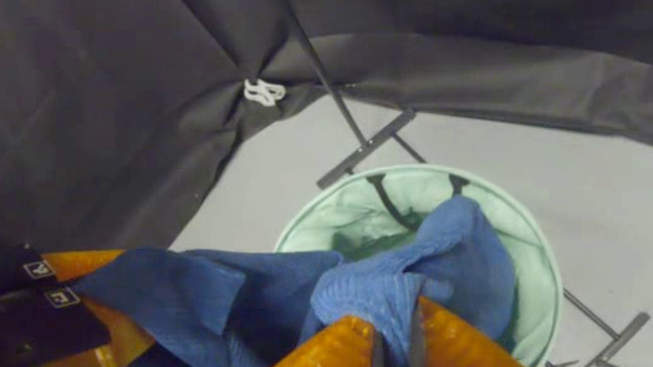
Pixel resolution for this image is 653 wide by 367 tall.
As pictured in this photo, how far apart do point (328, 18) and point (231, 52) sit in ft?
1.158

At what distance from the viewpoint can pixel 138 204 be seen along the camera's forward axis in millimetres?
1096

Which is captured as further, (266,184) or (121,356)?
(266,184)

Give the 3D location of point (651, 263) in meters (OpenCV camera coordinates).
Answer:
(0.645, 0.208, 0.599)

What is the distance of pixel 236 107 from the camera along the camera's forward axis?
112.0cm

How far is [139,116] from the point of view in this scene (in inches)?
37.83

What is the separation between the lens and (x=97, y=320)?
137 millimetres

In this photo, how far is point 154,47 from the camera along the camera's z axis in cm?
86.9

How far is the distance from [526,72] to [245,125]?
2.568 feet

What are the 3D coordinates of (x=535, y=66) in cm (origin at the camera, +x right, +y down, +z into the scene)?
(44.0, -28.1, 72.8)

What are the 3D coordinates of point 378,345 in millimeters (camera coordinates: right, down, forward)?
(15, 61, 122)

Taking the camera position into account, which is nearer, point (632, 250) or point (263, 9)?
point (632, 250)

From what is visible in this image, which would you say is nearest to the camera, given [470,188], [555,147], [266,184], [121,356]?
[121,356]

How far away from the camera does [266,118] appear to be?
1139mm

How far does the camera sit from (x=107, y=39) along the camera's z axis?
786mm

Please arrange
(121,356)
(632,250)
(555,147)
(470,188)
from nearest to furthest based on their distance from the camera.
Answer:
(121,356) → (470,188) → (632,250) → (555,147)

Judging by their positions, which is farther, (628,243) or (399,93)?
(399,93)

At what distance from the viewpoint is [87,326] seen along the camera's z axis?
131mm

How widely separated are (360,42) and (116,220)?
2.901 feet

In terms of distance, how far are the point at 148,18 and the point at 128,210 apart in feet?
2.011

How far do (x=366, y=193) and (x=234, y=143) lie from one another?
843 millimetres

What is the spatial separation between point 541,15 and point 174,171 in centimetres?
103.4

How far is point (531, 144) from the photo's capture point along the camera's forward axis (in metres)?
0.805
